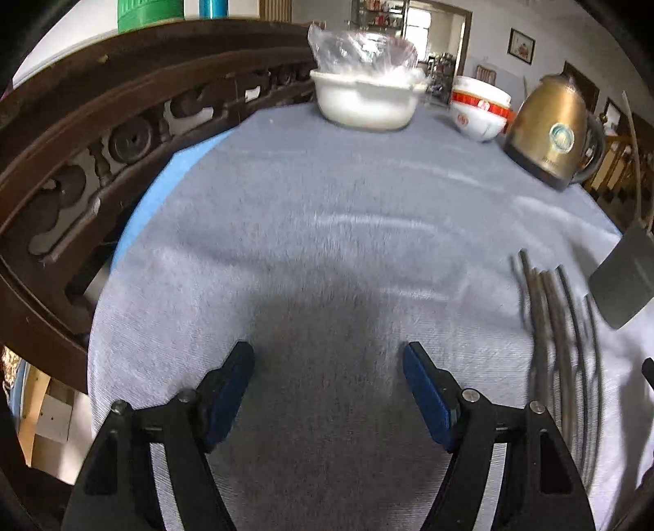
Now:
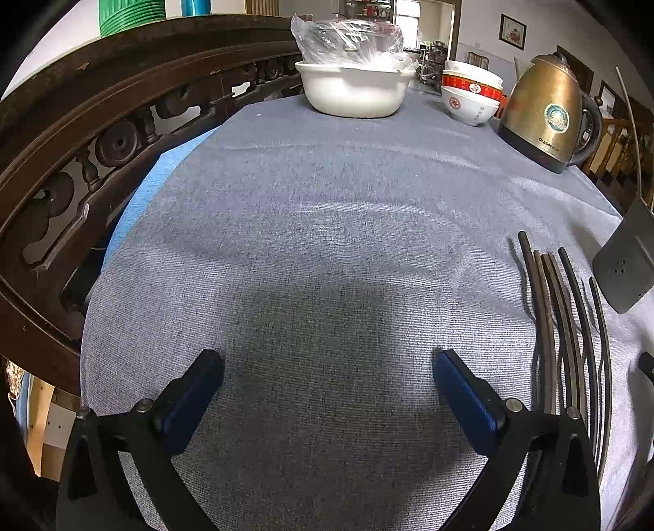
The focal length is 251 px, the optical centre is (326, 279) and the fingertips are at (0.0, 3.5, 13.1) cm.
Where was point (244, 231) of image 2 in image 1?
[260, 238]
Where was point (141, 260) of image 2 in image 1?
[155, 260]
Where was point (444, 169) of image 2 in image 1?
[451, 186]
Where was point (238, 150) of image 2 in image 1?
[251, 156]
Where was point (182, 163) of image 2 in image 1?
[196, 166]
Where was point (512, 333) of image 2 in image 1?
[510, 345]
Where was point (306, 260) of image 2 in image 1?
[322, 270]
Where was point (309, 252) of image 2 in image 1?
[324, 262]
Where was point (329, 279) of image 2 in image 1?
[343, 289]
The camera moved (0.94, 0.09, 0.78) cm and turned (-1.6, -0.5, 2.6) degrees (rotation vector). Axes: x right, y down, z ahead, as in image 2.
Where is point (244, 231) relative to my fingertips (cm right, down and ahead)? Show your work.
In image 1: (260, 238)
Lens distortion: too large to triangulate
Estimated depth: about 16.1 cm
Right of the camera: about -5.5 cm
Down from the camera: about -3.3 cm
Offset = (right, down, depth) - fingertips = (-5.5, -3.3, 16.1) - (0.0, 3.5, 13.1) = (-5.5, -6.8, 3.0) cm
If I closed now, would that point be between the fingertips? no
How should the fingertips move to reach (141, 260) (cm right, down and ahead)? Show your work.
In image 1: (155, 260)
Lens distortion: too large to triangulate
Estimated depth: about 14.7 cm
Right of the camera: about -13.5 cm
Down from the camera: about -1.4 cm
Offset = (right, down, depth) - fingertips = (-13.5, -1.4, 14.7) - (0.0, 3.5, 13.1) = (-13.5, -4.9, 1.6) cm
If I closed now, would that point be between the fingertips? no
